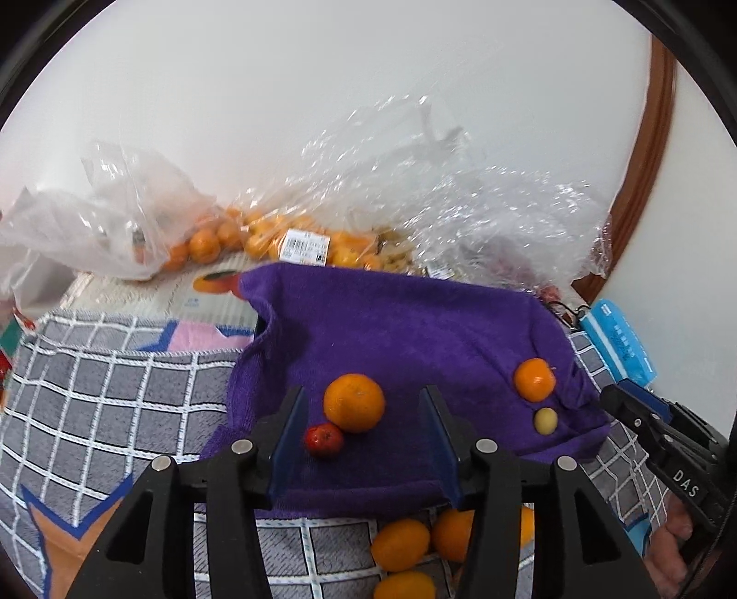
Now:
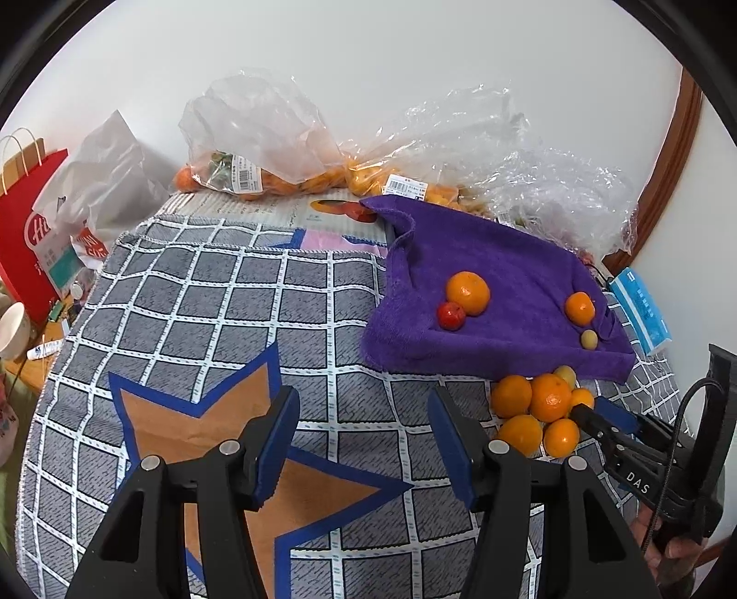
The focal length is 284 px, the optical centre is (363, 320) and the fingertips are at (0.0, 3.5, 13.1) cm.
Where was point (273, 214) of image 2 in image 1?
[153, 302]
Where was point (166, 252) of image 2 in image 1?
[53, 358]
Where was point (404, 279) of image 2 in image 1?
[251, 404]
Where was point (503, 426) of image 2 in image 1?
[383, 582]
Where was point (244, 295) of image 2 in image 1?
[110, 413]
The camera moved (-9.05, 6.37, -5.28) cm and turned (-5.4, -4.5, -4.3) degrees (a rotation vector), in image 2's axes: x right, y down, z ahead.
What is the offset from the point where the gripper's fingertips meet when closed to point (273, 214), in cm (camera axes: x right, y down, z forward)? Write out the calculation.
Match in image 1: (153, 302)
Lens distortion: too large to triangulate
Depth ≈ 29.6 cm
Right of the camera ≈ -10.2 cm
Down from the camera ≈ -12.0 cm
Offset = (right, down, depth) − fingertips = (-10.2, -12.0, 29.6) − (0.0, 3.5, 13.1) = (-10.2, -15.5, 16.5) cm
Would closing now pinch that exact spot? no
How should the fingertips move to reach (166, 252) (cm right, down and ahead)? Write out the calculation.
Match in image 1: (53, 358)
Lens distortion: too large to triangulate
Depth ≈ 21.7 cm
Right of the camera ≈ -18.8 cm
Down from the camera ≈ -6.4 cm
Offset = (right, down, depth) − fingertips = (-18.8, -6.4, 21.7) − (0.0, 3.5, 13.1) = (-18.8, -9.9, 8.6) cm
Would closing now pinch that exact spot? no
